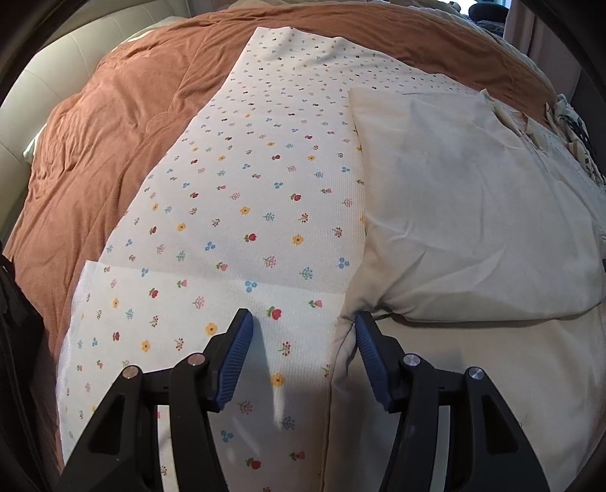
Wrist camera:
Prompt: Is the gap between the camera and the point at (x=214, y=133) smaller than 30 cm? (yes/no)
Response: yes

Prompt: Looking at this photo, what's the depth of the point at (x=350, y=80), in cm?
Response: Roughly 28.4 cm.

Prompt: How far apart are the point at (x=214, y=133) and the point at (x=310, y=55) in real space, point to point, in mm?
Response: 267 mm

